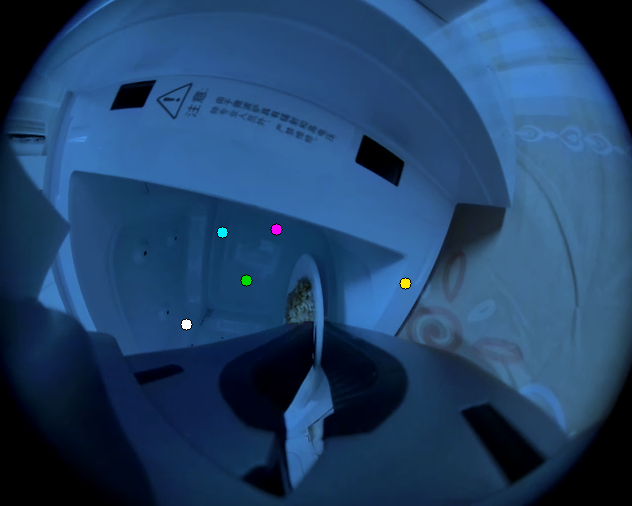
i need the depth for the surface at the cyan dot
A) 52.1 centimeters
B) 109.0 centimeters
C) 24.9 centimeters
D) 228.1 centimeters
C
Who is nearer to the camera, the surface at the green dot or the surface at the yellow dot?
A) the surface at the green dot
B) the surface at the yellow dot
B
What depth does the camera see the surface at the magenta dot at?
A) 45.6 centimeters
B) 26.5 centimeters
B
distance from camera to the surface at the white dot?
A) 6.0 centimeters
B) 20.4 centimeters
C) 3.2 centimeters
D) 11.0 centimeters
B
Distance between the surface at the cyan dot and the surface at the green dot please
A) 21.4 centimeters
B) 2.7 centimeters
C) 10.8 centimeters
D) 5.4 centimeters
C
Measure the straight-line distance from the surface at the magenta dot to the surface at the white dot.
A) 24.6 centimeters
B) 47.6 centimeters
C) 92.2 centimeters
A
